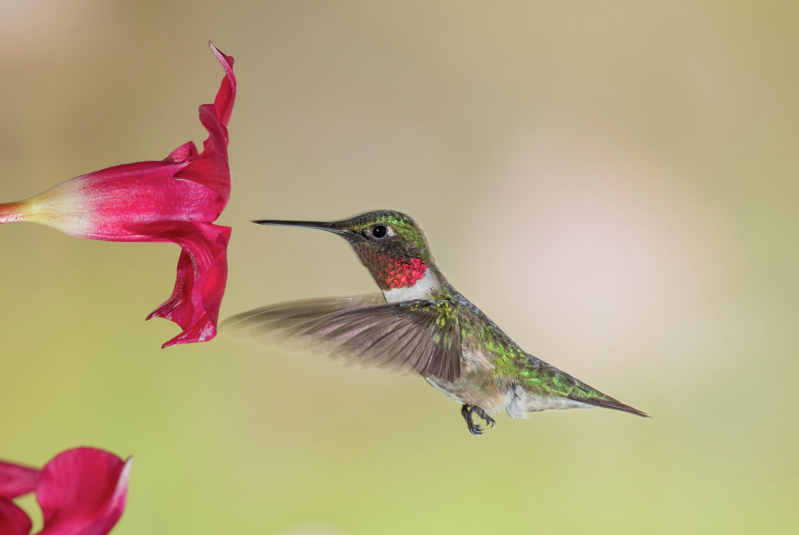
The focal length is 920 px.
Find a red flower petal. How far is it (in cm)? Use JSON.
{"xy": [196, 280], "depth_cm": 15.2}
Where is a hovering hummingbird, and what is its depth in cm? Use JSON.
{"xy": [417, 329], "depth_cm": 18.7}
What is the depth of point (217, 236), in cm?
15.0
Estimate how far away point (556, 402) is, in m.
0.210
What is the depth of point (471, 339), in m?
0.203
